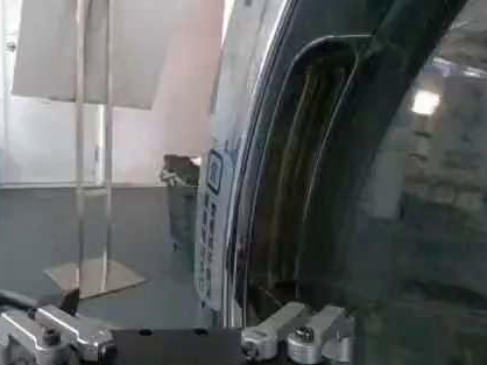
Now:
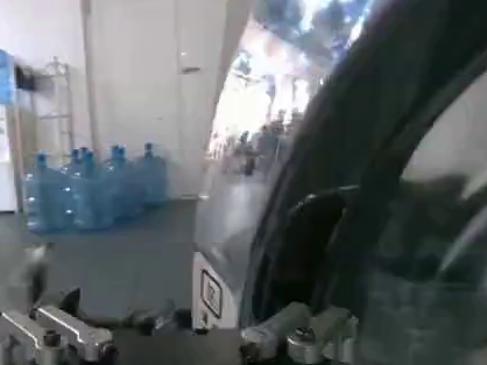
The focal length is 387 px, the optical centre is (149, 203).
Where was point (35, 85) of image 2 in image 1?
out of view
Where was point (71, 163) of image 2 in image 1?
out of view
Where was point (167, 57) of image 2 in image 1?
out of view
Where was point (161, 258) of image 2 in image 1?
out of view
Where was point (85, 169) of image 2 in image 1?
out of view
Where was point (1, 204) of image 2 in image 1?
out of view
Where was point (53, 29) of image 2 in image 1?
out of view
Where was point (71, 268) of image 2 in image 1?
out of view
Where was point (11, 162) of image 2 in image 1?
out of view
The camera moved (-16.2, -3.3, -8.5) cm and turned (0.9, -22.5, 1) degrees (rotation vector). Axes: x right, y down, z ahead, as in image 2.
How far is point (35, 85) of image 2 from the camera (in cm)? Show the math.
Same point in image 1: out of view, so can't triangulate
Depth: about 310.5 cm
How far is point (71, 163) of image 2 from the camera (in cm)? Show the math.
Same point in image 1: out of view, so can't triangulate
Depth: about 276.2 cm
